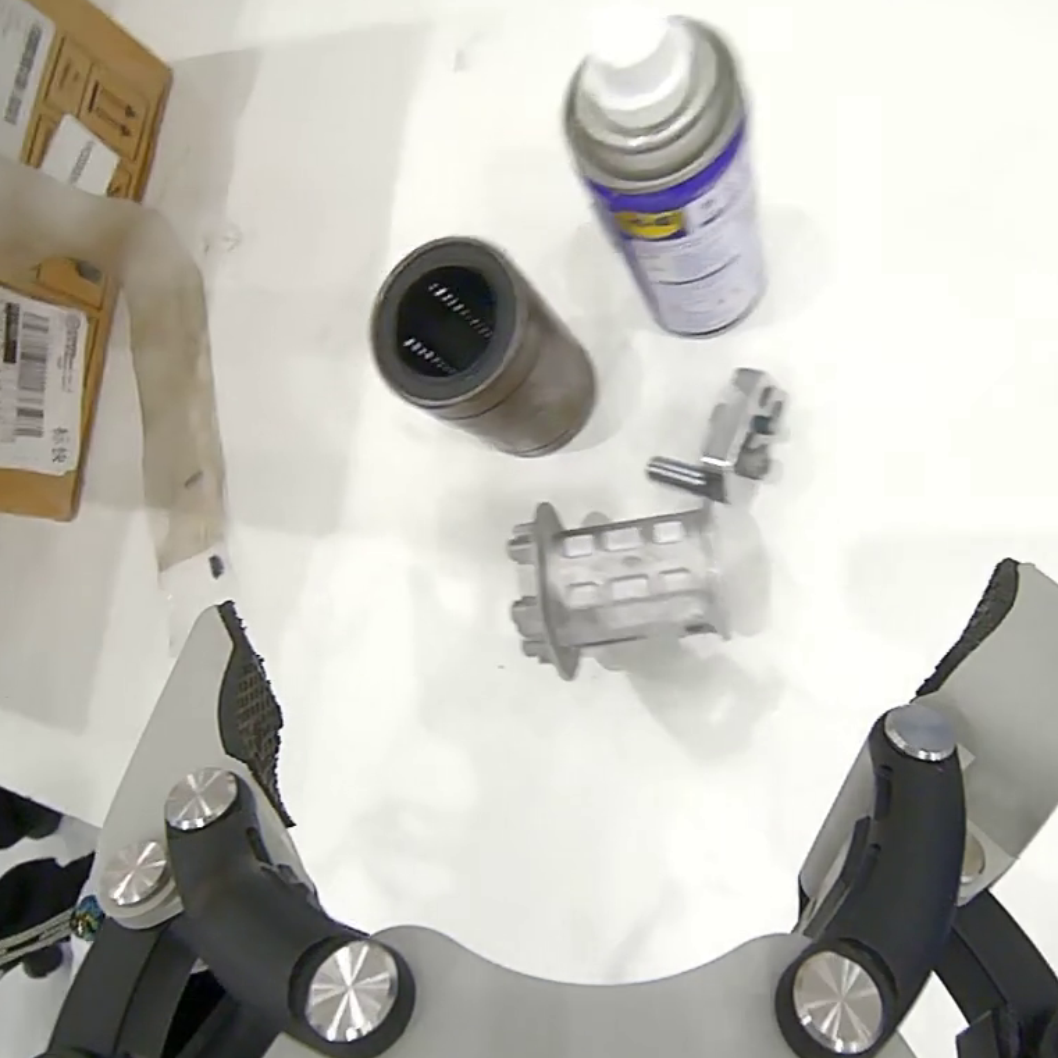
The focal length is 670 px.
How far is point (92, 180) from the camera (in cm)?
30.3
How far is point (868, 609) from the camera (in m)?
0.220
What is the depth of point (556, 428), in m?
0.229
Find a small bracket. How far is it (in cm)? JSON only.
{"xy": [743, 434], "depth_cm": 21.1}
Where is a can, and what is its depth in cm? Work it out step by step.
Location: (669, 206)
Endpoints: (594, 200), (751, 161)
Size in pixels = sqrt((751 - 594)^2 + (200 - 161)^2) = 162 px
Actual size: about 4.0 cm
Distance = focal length * actual size / size in pixels = 670 * 4.0 / 162 = 16.5 cm
